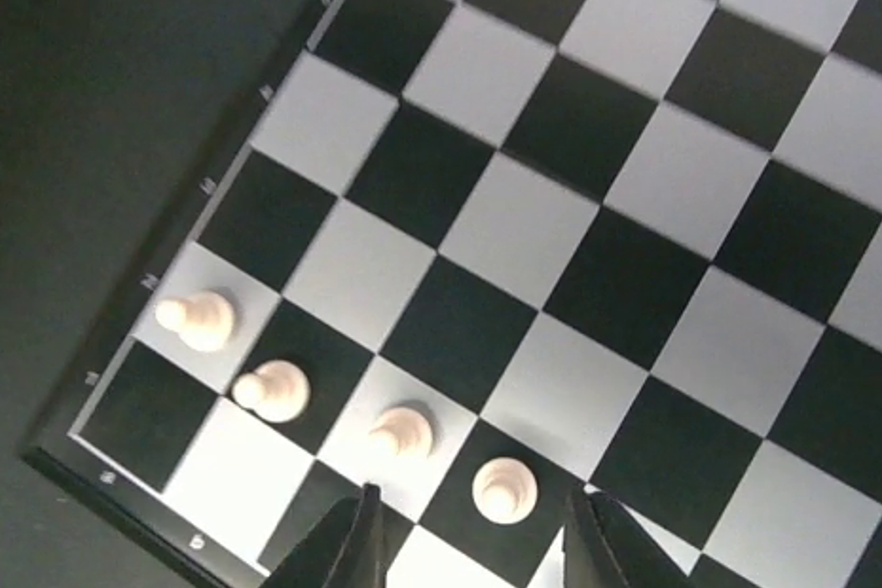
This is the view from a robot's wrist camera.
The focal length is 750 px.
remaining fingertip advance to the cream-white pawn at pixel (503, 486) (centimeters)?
6.1cm.
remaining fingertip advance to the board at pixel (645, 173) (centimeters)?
11.6cm.
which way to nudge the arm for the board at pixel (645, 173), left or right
Right.
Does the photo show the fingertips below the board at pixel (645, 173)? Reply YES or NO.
YES.
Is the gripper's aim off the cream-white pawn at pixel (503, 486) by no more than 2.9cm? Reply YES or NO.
NO.
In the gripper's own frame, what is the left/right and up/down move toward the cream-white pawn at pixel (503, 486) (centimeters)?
Right by 0.8cm; down by 4.7cm.
